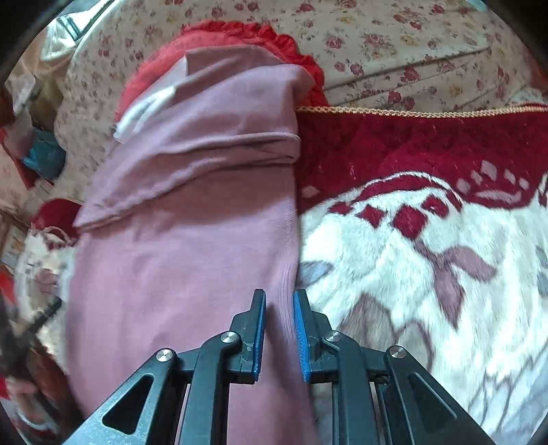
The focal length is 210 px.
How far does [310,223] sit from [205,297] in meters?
0.10

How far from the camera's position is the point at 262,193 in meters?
0.18

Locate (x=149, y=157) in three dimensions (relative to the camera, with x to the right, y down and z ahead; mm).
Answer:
(-141, -95, 193)

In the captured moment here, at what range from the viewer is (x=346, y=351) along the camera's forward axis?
6.8cm

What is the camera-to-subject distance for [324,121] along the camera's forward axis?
0.19 m

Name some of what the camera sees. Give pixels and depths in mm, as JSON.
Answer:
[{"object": "blanket", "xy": [428, 274], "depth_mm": 114}]

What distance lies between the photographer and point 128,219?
22.1cm

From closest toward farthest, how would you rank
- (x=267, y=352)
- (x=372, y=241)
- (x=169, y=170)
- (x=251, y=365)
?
(x=251, y=365), (x=267, y=352), (x=372, y=241), (x=169, y=170)

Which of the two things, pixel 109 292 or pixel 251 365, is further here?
pixel 109 292

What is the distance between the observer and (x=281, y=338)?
118 mm

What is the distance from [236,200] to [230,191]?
0.01 metres

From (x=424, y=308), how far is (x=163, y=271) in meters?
0.21

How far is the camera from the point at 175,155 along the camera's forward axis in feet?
0.60

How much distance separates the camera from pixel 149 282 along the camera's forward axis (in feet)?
0.57

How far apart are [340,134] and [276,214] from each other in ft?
0.38

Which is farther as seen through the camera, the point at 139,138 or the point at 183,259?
the point at 139,138

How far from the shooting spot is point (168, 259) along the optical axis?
0.18 m

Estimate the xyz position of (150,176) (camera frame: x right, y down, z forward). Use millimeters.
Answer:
(-138, -73, 198)
